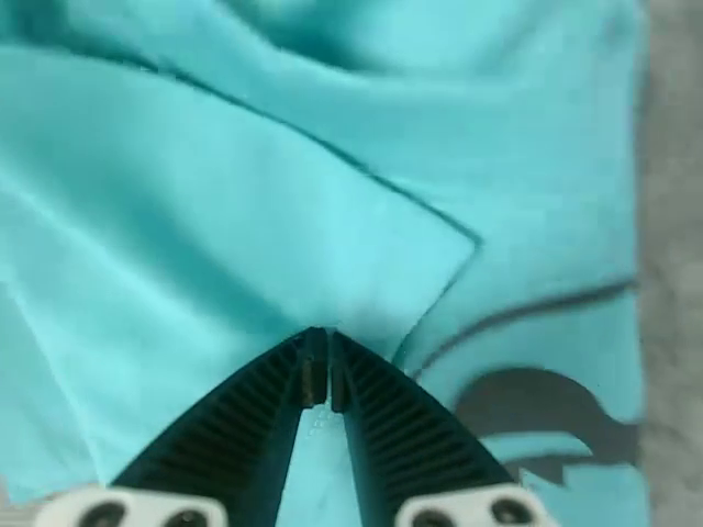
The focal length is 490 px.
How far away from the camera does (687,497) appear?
152mm

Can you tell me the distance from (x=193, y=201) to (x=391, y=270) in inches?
1.96

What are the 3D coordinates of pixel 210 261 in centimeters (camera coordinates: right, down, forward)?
(-3.8, -0.1, 12.4)

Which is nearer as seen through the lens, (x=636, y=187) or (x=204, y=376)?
(x=636, y=187)

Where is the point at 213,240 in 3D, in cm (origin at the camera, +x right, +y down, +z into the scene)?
(-3.6, -0.6, 12.2)

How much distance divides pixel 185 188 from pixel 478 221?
6.8cm

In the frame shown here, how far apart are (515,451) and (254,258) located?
0.288 ft

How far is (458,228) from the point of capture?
0.11m

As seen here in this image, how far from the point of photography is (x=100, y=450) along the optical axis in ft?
0.46

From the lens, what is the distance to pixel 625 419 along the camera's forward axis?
5.17 inches

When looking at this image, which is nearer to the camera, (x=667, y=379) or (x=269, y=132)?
(x=269, y=132)

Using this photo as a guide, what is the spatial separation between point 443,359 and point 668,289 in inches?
2.21

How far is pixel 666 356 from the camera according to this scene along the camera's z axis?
128 millimetres

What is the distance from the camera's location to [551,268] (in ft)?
0.37

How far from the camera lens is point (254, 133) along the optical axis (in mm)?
110

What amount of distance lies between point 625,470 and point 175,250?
0.448 ft

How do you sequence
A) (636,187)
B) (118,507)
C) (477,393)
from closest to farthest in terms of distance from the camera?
(118,507)
(636,187)
(477,393)

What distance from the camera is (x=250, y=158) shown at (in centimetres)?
11.3

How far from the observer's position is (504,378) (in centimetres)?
12.6

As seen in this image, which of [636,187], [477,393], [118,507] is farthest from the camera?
[477,393]

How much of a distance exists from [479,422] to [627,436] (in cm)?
4.1

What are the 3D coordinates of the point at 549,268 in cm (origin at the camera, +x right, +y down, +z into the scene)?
(4.3, 0.1, 11.2)
